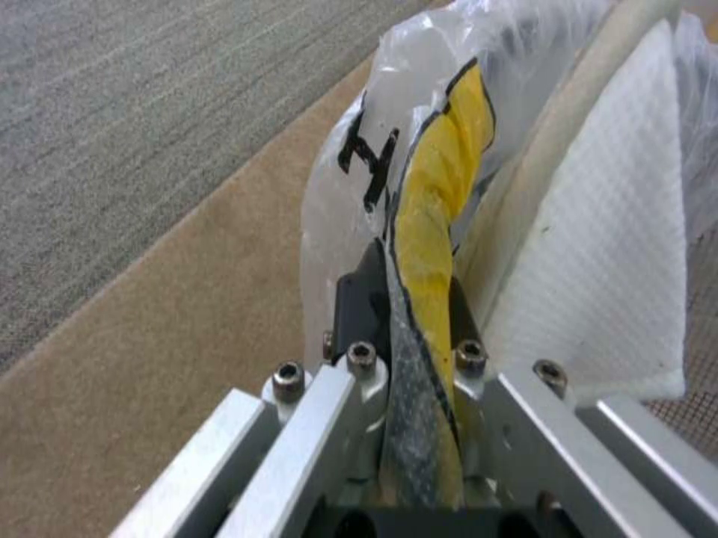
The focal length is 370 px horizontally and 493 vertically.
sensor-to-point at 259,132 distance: 57.8 cm
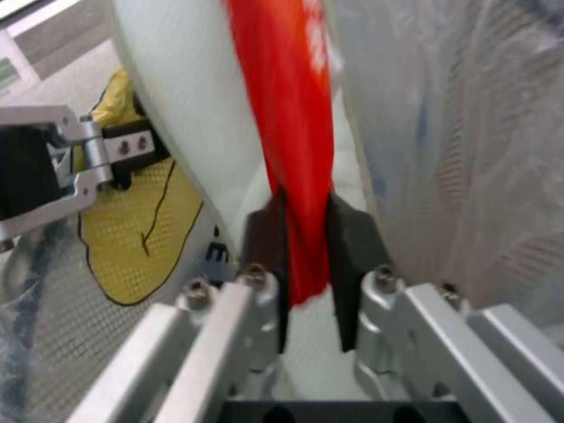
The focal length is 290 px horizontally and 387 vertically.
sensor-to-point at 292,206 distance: 11.4 cm
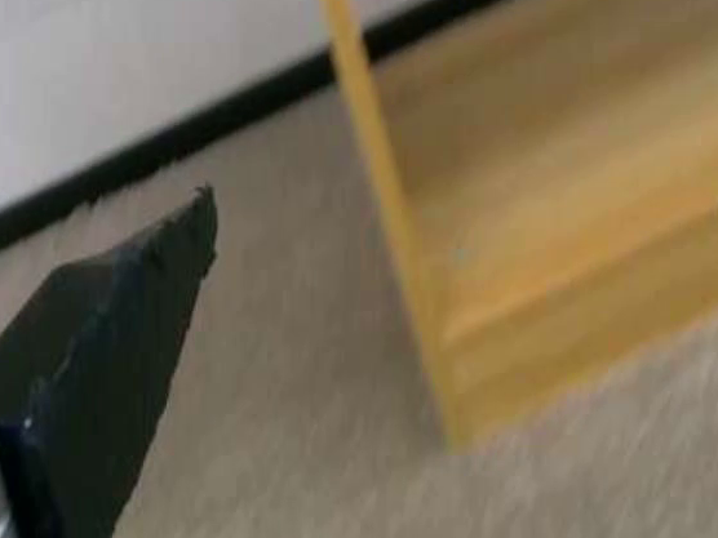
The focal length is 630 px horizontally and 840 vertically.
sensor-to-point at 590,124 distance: 53.1 cm
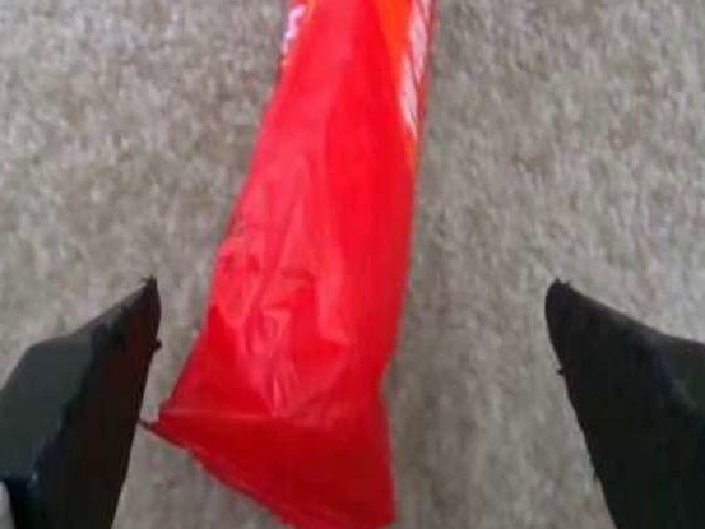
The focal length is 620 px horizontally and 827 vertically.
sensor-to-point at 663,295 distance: 17.4 cm
